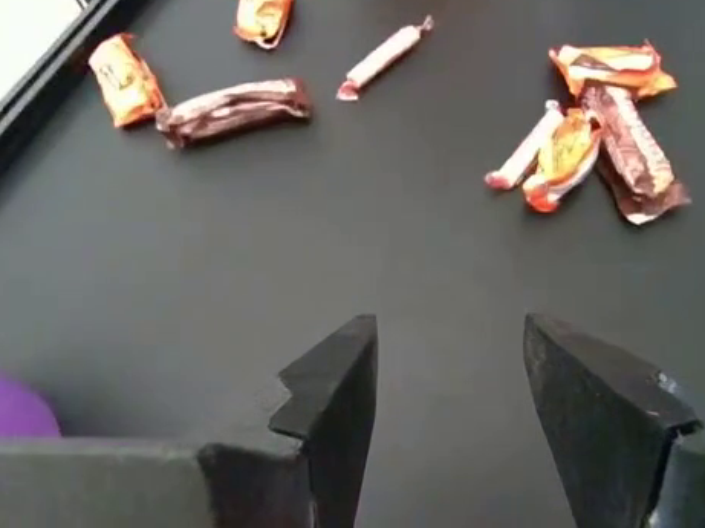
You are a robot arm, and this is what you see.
So is the orange-red packet @ column 623, row 66 left of the fingers, or right of them?
Right.
Along the approach direction, how far must the gripper still advance to reach the orange packet @ column 133, row 100?
About 24.8cm.
In the eye-in-hand camera, how far vertically is the orange packet @ column 133, row 100 from the gripper's approach line?
Up: 4.2cm.
Is the orange packet @ column 133, row 100 on the left or right of the gripper as seen in the photo?
Left.
What's the distance to the orange-red packet @ column 623, row 66 from the camera position?
About 32.2cm.
To line the tool tip up with the orange-red packet @ column 623, row 66, do you move up or down in the image?
Up.
